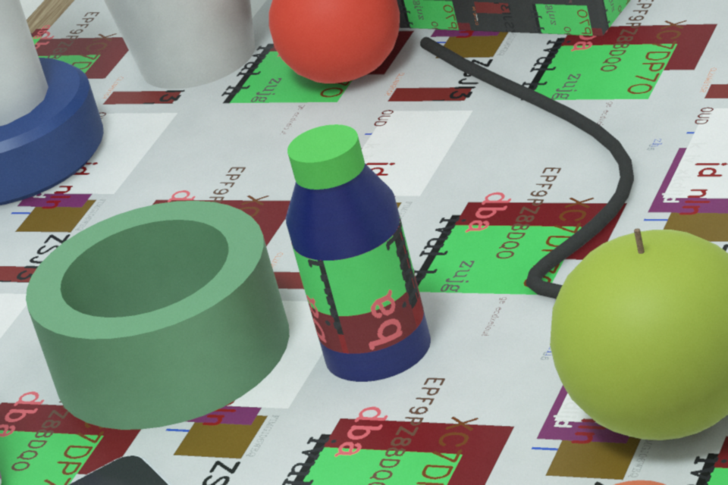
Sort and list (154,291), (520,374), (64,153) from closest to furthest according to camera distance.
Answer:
1. (520,374)
2. (154,291)
3. (64,153)

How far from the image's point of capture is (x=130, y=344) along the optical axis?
42.22 inches

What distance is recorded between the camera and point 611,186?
1179 mm

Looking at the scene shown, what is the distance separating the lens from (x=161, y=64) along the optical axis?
135.4 cm

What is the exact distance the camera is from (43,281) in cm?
112.5

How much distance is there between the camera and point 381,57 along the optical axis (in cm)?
130.9

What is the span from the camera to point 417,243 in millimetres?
1175

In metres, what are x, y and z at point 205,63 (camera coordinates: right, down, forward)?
(-0.084, -0.095, 1.352)

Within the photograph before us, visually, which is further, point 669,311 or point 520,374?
point 520,374

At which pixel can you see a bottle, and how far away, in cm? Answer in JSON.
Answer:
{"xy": [353, 259], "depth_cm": 105.6}

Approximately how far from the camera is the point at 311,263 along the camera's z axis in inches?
41.86

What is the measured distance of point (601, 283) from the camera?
976 millimetres

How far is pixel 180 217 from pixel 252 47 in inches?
9.78

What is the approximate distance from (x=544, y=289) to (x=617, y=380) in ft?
0.48

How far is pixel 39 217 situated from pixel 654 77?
31.3 centimetres

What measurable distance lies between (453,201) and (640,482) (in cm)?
32.2

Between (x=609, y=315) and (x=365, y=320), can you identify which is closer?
(x=609, y=315)

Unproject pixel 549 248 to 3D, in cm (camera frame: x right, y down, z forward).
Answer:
(8.3, 0.3, 114.5)
